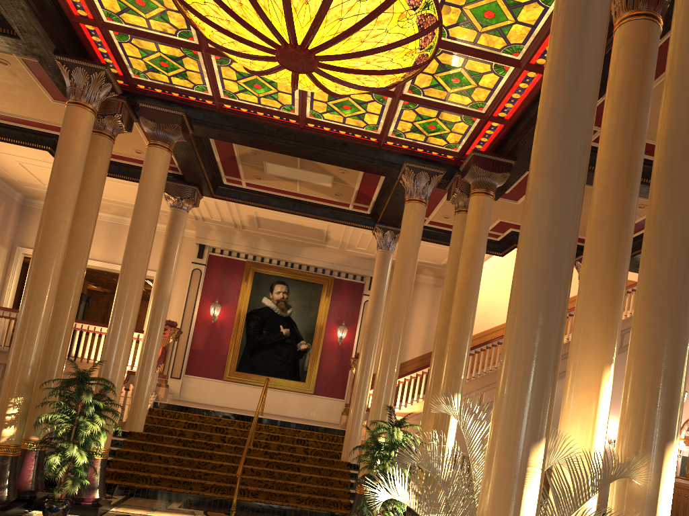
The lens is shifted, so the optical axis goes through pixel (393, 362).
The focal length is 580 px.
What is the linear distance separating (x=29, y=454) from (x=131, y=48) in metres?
5.58

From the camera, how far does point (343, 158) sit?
9286mm

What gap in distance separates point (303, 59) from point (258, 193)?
6.32 metres

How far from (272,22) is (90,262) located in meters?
12.6

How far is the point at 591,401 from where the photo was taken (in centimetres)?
428

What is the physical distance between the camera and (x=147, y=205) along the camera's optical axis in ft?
27.8

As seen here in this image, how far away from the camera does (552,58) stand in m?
3.61

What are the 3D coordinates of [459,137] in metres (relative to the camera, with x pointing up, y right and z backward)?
(3.32, 0.97, -8.62)

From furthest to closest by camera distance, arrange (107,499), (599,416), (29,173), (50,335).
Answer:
(29,173) → (107,499) → (50,335) → (599,416)

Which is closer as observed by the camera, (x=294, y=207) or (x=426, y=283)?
(x=294, y=207)

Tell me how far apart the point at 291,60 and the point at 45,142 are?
7224 millimetres

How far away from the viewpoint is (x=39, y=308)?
7401 mm

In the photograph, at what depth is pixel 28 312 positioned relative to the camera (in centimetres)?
735

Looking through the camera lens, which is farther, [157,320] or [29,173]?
[29,173]

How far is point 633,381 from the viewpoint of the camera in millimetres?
3575

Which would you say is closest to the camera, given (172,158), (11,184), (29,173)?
(172,158)

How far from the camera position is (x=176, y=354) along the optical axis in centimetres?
1608

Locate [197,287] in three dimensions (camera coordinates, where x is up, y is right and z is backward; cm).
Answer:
(209, -540, -1628)

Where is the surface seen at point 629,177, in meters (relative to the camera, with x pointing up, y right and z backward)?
(1.40, 1.79, -4.44)

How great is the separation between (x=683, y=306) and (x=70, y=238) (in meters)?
8.02

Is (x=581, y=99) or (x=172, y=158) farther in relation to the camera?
(x=172, y=158)

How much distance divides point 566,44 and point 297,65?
3.71 metres

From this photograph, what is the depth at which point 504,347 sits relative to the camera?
11.5 ft
